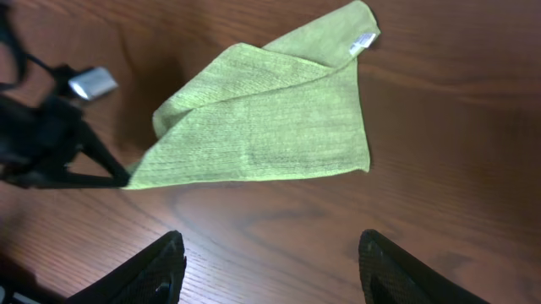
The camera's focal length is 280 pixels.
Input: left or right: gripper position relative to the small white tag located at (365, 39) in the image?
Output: left
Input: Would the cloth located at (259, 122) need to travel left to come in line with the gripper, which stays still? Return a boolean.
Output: false
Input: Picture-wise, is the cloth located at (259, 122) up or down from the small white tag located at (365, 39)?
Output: down
